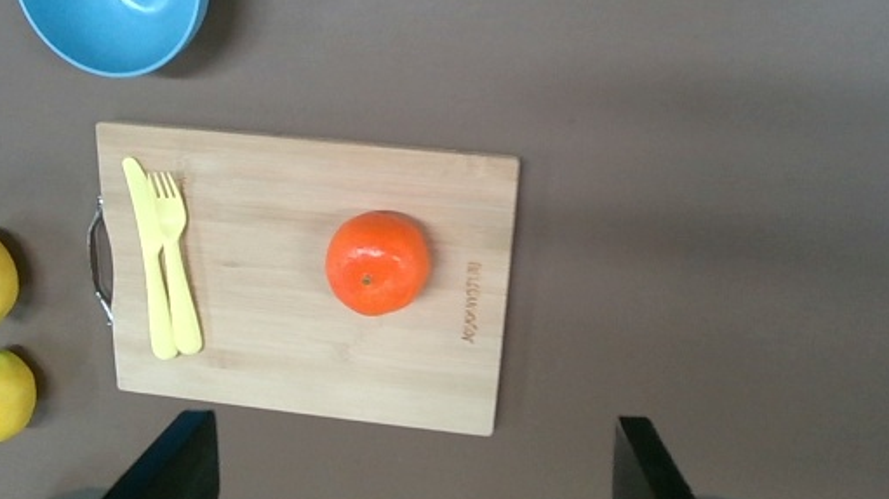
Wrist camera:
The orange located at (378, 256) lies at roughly 47.5 cm from the camera.
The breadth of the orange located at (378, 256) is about 7.4 cm.
